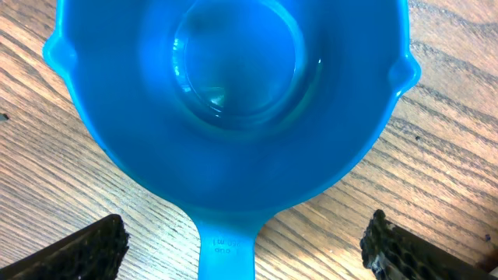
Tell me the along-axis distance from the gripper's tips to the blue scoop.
approx. 0.040 meters
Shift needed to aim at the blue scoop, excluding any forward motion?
left by 0.005 meters and up by 0.041 meters
